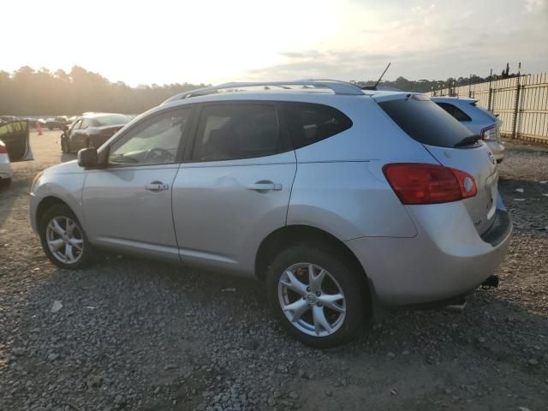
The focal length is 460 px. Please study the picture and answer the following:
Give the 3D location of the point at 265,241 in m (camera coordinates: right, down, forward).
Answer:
(-0.06, 0.25, 3.29)

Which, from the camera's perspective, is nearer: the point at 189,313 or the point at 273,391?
the point at 273,391

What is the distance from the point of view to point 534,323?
344 centimetres

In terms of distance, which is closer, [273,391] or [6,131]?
[273,391]

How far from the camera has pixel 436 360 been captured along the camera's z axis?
3051mm

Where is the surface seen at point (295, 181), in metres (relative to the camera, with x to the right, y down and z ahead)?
(0.14, -0.16, 3.06)

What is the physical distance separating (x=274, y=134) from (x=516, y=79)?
58.1ft

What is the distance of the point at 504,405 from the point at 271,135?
222 centimetres

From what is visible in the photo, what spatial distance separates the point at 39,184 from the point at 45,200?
18 centimetres

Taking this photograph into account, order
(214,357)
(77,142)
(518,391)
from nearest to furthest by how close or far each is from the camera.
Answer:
1. (518,391)
2. (214,357)
3. (77,142)

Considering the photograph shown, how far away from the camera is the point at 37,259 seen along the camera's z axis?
523cm

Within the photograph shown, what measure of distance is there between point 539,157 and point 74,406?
13.0 meters

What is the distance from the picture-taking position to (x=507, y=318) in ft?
11.6

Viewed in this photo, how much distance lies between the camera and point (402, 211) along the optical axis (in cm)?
271

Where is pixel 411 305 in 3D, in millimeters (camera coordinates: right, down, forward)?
(850, 617, 2855)

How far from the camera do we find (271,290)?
10.9 ft

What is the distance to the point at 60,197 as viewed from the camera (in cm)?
461

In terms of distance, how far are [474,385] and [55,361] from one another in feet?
8.93

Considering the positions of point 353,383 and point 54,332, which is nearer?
point 353,383

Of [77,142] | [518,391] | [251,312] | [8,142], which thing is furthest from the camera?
[77,142]

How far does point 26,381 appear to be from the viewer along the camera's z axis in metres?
2.94

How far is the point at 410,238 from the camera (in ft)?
8.87

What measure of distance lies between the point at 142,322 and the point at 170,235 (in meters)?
0.72
